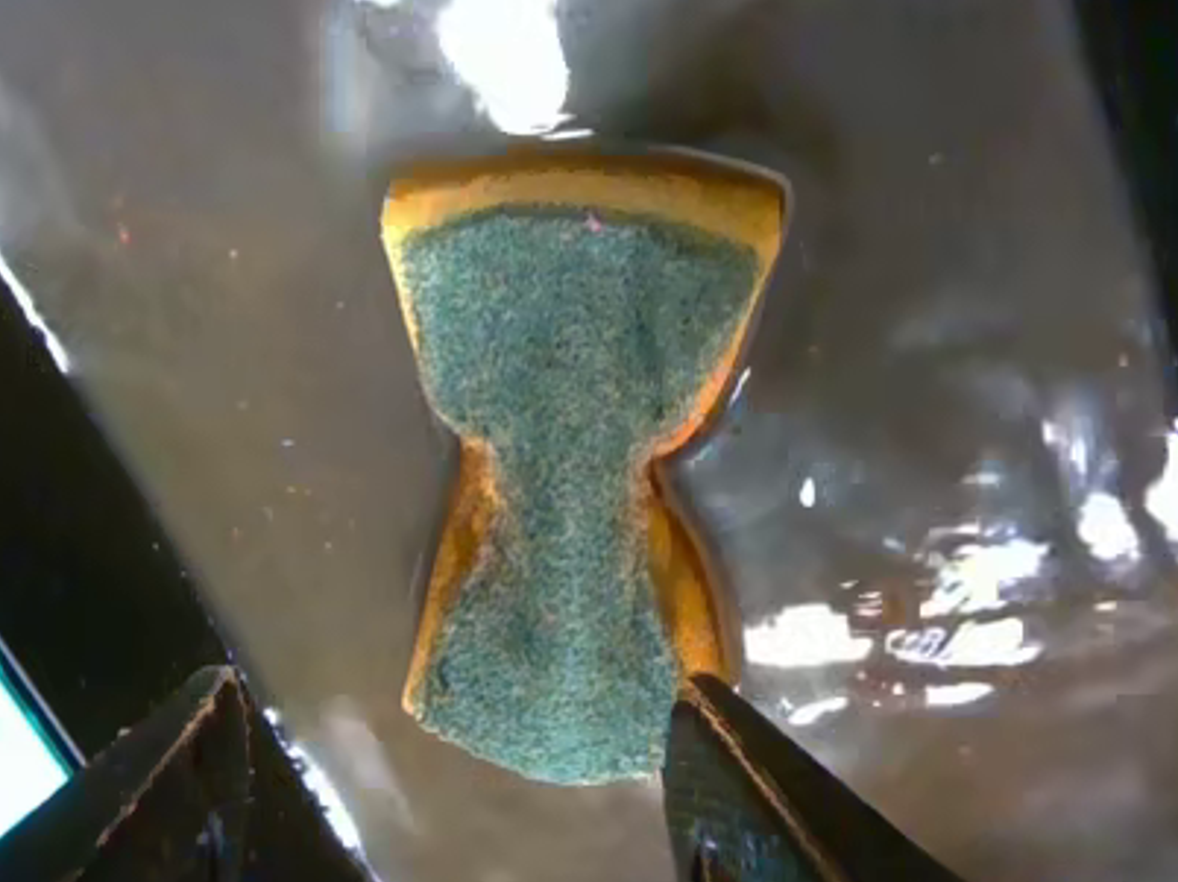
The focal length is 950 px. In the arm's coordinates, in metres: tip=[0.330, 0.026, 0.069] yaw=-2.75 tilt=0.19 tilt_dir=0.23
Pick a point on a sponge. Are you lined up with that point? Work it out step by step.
Sponge: at (584, 449)
Going straight down, the gripper lands at: (510, 503)
Offset right in the image ≈ 0.010 m
Offset up in the image ≈ 0.009 m
Image right, in the arm's axes = (cos(yaw), sin(yaw)) = (cos(-2.75), sin(-2.75)) = (-0.924, -0.382)
Image up, in the arm's axes = (-sin(yaw), cos(yaw)) = (0.382, -0.924)
Move = offset right * image right + offset up * image up = 0.010 * (-0.924, -0.382) + 0.009 * (0.382, -0.924) = (-0.006, -0.012) m
Goal = tip + move = (0.330, 0.026) + (-0.006, -0.012) = (0.324, 0.014) m
Distance to move = sqrt((-0.006)^2 + (-0.012)^2) = 0.013 m
Lined up (within 0.02 m)? 0.013 < 0.02, so yes
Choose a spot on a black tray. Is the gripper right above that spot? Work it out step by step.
Black tray: at (109, 464)
Going straight down, the gripper lands at: (510, 503)
Offset right in the image ≈ -0.079 m
Offset up in the image ≈ -0.016 m (as if seen from straight overhead; perspective puts the point's pixel above the landing spot)
Image right, in the arm's axes = (cos(yaw), sin(yaw)) = (cos(-2.75), sin(-2.75)) = (-0.924, -0.382)
Image up, in the arm's axes = (-sin(yaw), cos(yaw)) = (0.382, -0.924)
Move = offset right * image right + offset up * image up = -0.079 * (-0.924, -0.382) + (-0.016) * (0.382, -0.924) = (0.067, 0.045) m
Goal = tip + move = (0.330, 0.026) + (0.067, 0.045) = (0.397, 0.071) m
Distance to move = sqrt(0.067^2 + 0.045^2) = 0.081 m
Lined up (within 0.02 m)? 0.081 >= 0.02, so no
